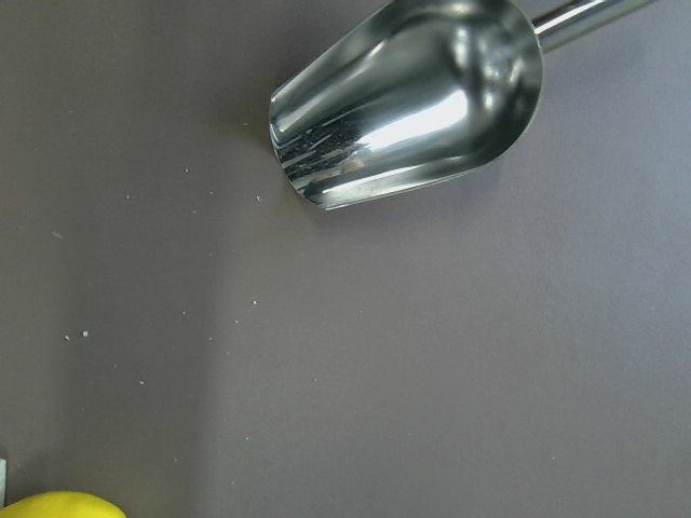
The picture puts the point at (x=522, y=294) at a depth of 31.6 cm.
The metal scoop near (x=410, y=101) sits 27.2 cm from the camera.
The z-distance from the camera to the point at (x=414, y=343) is 31.6 cm.
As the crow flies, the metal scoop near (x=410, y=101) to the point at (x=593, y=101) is 12.1 cm.
